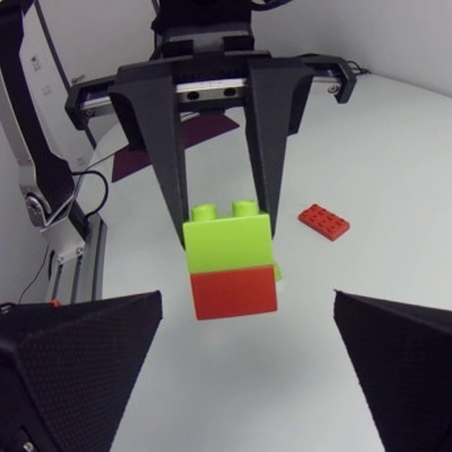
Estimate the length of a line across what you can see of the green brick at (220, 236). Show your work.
Real size ≈ 3.0 cm
Opposite edges: (185, 240), (269, 231)
Size in pixels = √((269 - 185)² + (240 - 231)²) = 84 px
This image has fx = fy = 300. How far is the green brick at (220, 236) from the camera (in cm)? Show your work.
Depth = focal length · real size / size in pixels = 300 · 3.0 / 84 = 10.7 cm
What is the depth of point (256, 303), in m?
0.11
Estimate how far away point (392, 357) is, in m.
0.07
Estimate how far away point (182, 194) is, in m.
0.12
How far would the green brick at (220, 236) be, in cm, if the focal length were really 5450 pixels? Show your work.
Depth = focal length · real size / size in pixels = 5450 · 3.0 / 84 = 194.6 cm
